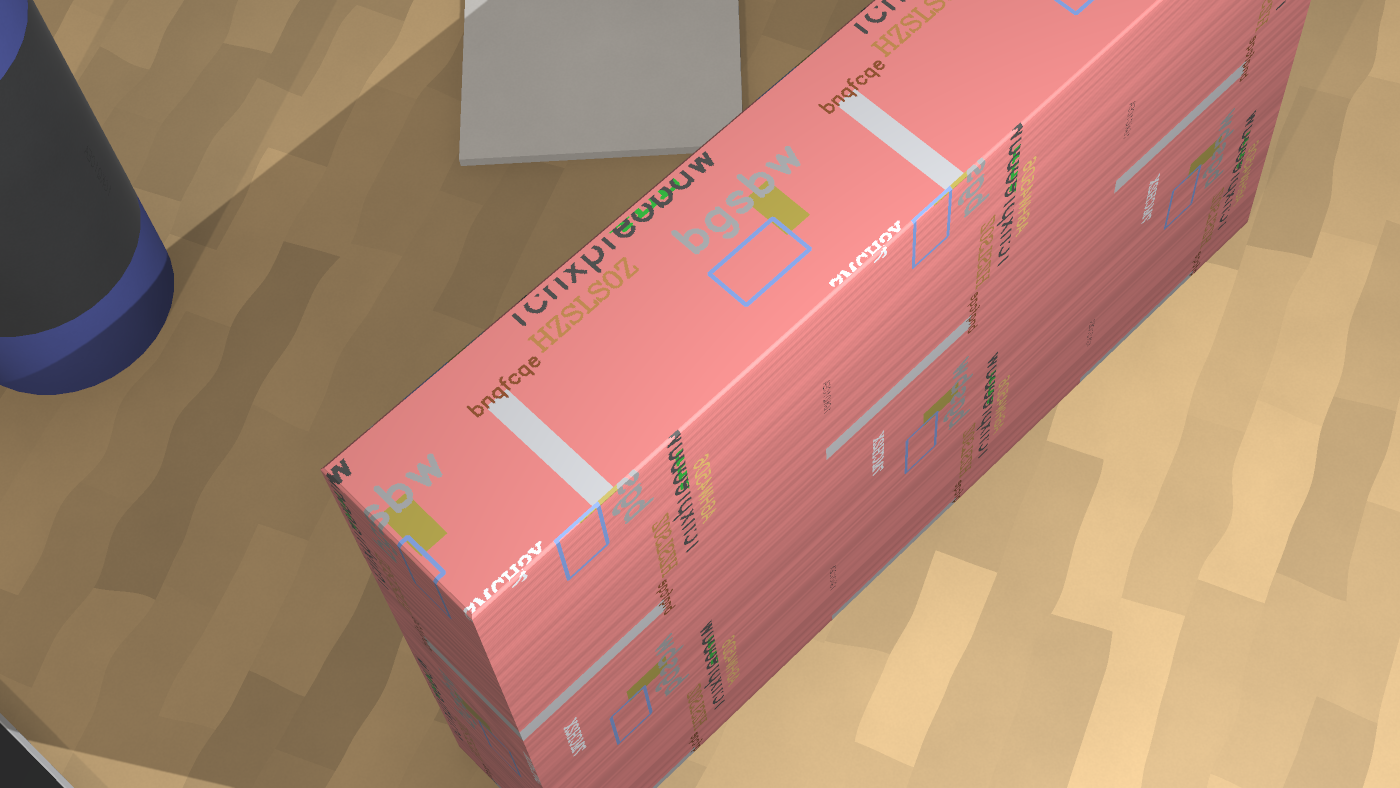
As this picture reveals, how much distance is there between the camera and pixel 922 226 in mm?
525

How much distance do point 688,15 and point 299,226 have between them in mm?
159

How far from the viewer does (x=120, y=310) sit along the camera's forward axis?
2.363ft

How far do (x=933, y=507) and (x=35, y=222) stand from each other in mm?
288

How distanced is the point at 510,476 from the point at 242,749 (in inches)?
8.85

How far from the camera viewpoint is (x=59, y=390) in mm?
737

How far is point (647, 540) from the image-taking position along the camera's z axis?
1.724ft

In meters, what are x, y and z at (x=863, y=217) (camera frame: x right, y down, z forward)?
(0.039, -0.042, 0.521)

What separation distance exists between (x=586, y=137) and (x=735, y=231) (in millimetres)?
258

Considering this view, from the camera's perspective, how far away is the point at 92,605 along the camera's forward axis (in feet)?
2.30

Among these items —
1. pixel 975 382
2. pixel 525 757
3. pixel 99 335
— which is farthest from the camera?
pixel 99 335

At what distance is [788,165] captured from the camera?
20.84 inches

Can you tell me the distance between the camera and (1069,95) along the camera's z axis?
1.775 feet

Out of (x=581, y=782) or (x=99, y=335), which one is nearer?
(x=581, y=782)

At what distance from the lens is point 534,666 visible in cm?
52.4

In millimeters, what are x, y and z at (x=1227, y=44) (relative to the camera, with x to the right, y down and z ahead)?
(146, -96, 604)

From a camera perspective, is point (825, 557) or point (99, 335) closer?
point (825, 557)

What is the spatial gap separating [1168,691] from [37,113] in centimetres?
37.7

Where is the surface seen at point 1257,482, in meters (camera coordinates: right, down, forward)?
(0.177, 0.028, 0.695)

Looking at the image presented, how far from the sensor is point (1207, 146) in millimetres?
651

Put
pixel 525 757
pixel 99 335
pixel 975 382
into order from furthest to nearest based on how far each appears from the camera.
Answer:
pixel 99 335
pixel 975 382
pixel 525 757

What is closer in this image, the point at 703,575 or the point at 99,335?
the point at 703,575

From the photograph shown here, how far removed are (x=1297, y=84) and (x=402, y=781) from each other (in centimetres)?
38.8
